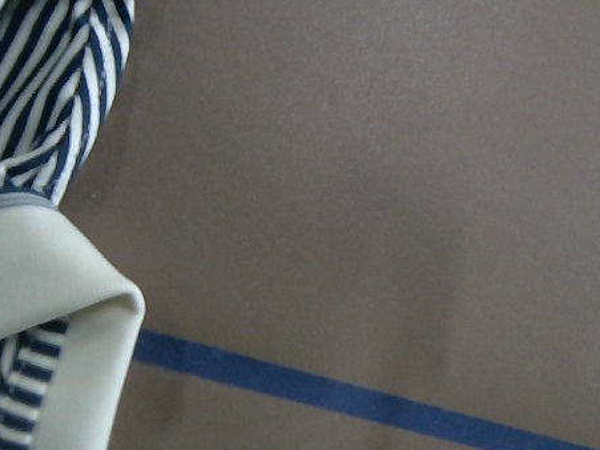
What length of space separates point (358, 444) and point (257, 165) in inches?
3.74

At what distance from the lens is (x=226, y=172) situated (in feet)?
0.637

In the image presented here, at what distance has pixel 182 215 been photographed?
191 mm

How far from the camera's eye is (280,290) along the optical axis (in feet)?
0.642

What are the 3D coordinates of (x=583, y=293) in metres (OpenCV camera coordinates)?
(0.104, 0.025, 0.219)

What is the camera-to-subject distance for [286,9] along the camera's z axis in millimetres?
201

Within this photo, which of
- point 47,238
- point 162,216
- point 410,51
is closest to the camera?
point 47,238

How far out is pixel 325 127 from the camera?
20.2 cm

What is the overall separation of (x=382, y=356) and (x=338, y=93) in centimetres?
8.8

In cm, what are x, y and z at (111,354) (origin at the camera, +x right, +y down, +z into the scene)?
(-5.1, 3.5, 17.2)

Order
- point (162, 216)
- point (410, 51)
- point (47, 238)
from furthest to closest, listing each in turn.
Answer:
point (410, 51)
point (162, 216)
point (47, 238)

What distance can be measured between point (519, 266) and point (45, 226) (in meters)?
0.153

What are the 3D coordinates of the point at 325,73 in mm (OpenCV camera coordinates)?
(8, -50, 203)

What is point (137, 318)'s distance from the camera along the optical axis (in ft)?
0.566

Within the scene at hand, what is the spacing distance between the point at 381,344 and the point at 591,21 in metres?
0.147

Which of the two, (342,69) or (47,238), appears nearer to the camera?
(47,238)

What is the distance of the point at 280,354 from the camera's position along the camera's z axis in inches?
7.66

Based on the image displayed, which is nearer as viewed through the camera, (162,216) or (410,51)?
(162,216)

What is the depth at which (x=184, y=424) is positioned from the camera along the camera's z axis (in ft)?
0.616

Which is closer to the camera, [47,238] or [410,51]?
[47,238]

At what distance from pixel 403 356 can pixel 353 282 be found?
3.0 centimetres

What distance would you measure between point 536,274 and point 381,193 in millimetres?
65

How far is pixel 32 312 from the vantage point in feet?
0.544
